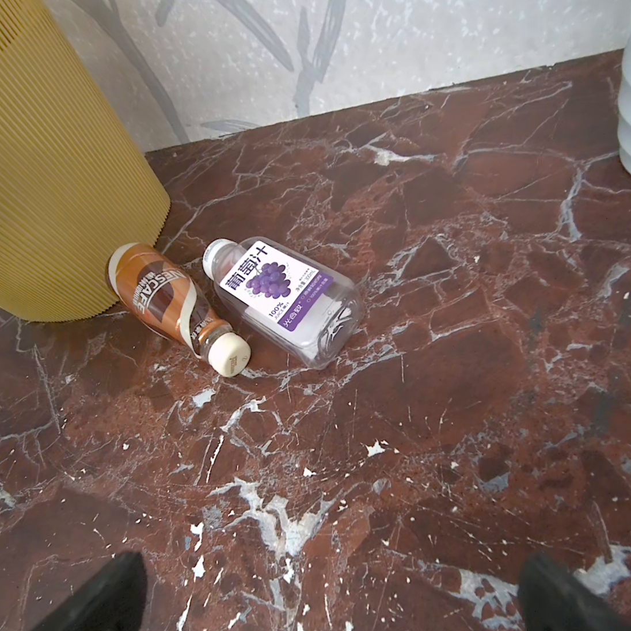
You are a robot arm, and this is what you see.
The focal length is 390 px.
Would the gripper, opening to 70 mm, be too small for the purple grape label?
No.
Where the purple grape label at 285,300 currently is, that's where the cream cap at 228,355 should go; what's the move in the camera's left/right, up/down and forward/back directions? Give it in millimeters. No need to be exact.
right: 45, up: 40, back: 4
